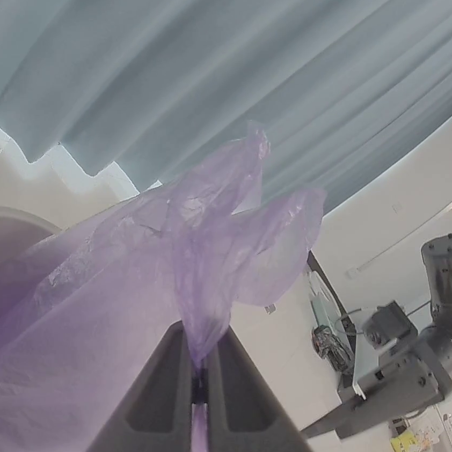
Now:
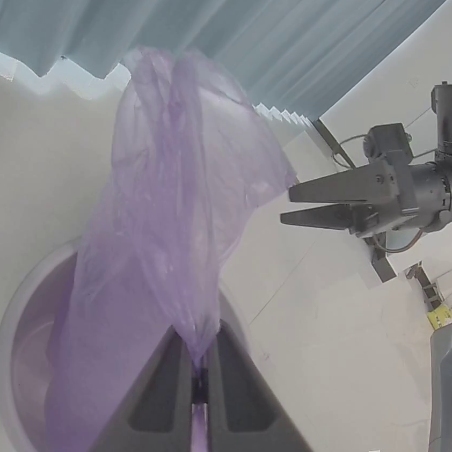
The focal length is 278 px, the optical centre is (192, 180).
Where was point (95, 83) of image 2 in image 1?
[84, 178]
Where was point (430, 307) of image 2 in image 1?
[395, 433]
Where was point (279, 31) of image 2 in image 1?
[275, 154]
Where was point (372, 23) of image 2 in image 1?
[364, 152]
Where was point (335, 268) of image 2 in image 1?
[297, 399]
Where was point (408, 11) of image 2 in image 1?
[399, 142]
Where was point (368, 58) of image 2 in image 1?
[355, 182]
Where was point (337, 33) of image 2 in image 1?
[330, 160]
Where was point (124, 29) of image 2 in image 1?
[126, 133]
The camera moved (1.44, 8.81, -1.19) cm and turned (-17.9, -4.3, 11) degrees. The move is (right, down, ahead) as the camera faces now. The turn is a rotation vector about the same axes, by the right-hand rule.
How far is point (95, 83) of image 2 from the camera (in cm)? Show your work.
Same point in image 1: (84, 178)
Lens distortion: too large to triangulate
Estimated depth ≈ 75.3 cm
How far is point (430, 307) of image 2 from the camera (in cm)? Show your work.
Same point in image 1: (395, 433)
Lens distortion: too large to triangulate
Estimated depth ≈ 181.8 cm
